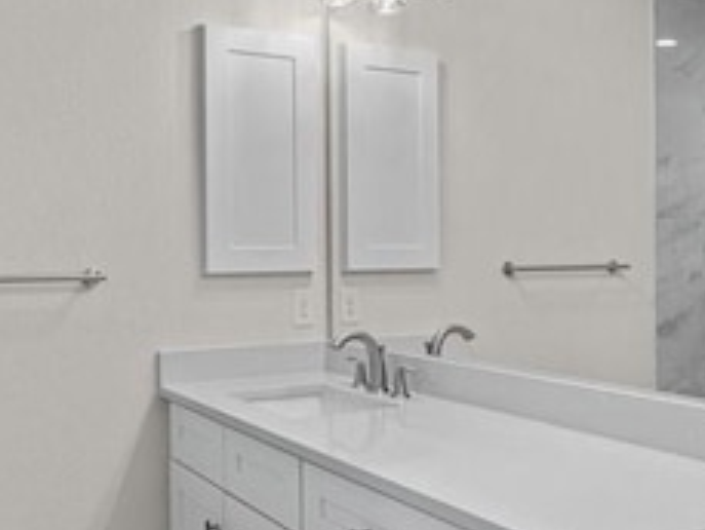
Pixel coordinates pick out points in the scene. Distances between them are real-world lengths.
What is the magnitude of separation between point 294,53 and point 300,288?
2.28 feet

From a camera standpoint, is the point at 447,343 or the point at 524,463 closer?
the point at 524,463

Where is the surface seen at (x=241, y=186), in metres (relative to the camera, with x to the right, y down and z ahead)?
(-0.32, -0.23, 2.57)

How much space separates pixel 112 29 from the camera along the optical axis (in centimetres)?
242

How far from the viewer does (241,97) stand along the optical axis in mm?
2566

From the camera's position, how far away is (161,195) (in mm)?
2495

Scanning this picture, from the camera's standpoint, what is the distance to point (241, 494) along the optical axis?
2.05 metres

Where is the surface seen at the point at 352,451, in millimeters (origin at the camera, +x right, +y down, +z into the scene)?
(-1, 349, 1693)

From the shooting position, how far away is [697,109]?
5.43 feet

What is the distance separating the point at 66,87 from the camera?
2.36 m

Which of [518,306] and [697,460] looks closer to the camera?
[697,460]

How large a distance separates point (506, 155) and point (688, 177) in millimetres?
534

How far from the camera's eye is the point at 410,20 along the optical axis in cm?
239

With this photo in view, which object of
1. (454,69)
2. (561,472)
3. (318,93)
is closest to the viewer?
(561,472)

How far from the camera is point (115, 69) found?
2427 mm

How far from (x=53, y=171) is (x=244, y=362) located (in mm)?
758

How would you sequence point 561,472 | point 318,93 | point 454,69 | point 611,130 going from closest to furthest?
point 561,472, point 611,130, point 454,69, point 318,93

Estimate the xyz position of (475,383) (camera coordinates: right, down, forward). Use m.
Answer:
(0.30, 0.29, 2.25)

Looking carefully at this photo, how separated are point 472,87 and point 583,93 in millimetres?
374

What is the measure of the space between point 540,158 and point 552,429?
60 cm

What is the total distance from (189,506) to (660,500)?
1.36 meters

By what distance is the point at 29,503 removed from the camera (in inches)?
92.0

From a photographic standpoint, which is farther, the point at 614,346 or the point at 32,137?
the point at 32,137
